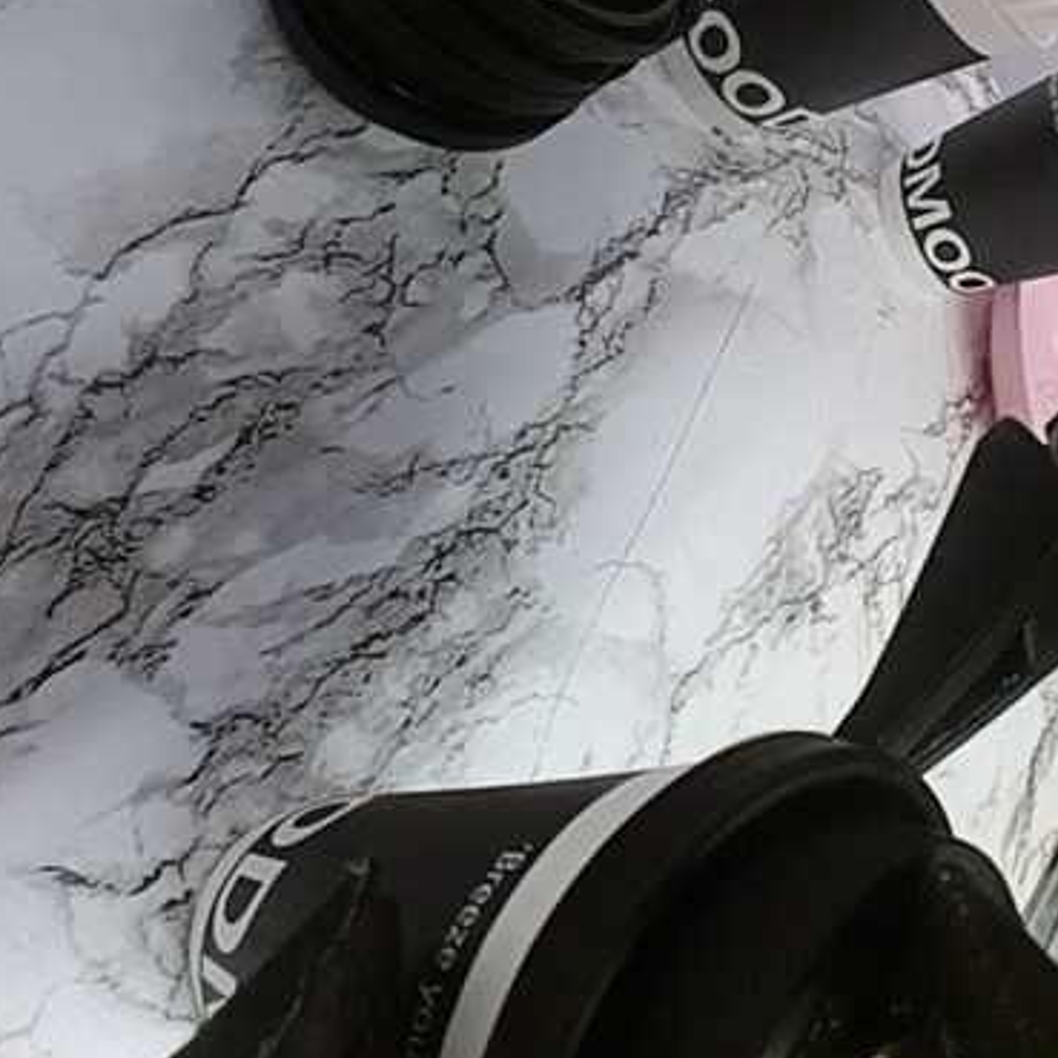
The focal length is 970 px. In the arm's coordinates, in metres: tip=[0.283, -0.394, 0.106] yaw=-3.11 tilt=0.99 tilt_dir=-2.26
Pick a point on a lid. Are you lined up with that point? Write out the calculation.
Lid: at (798, 815)
Spot straight below the gripper: (652, 921)
Error right in the picture ≈ 0.010 m
Error up in the picture ≈ 0.012 m
Picture right, in the arm's axes = (cos(yaw), sin(yaw)) = (cos(-3.11), sin(-3.11)) = (-1.000, -0.032)
Picture up, in the arm's axes = (-sin(yaw), cos(yaw)) = (0.032, -1.000)
Move = error right × picture right + error up × picture up = 0.010 × (-1.000, -0.032) + 0.012 × (0.032, -1.000) = (-0.010, -0.012) m
New position = tip + move = (0.283, -0.394) + (-0.010, -0.012) = (0.273, -0.406) m
Length of the move = √((-0.010)² + (-0.012)²) = 0.016 m
Lined up (within 0.02 m)? 0.016 < 0.02, so yes
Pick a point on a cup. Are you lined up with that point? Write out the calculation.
Cup: at (425, 916)
Spot straight below the gripper: (652, 921)
Error right in the picture ≈ -0.018 m
Error up in the picture ≈ 0.001 m
Picture right, in the arm's axes = (cos(yaw), sin(yaw)) = (cos(-3.11), sin(-3.11)) = (-1.000, -0.032)
Picture up, in the arm's axes = (-sin(yaw), cos(yaw)) = (0.032, -1.000)
Move = error right × picture right + error up × picture up = -0.018 × (-1.000, -0.032) + 0.001 × (0.032, -1.000) = (0.018, 0.000) m
New position = tip + move = (0.283, -0.394) + (0.018, 0.000) = (0.301, -0.394) m
Length of the move = √(0.018² + 0.000²) = 0.018 m
Lined up (within 0.02 m)? 0.018 < 0.02, so yes
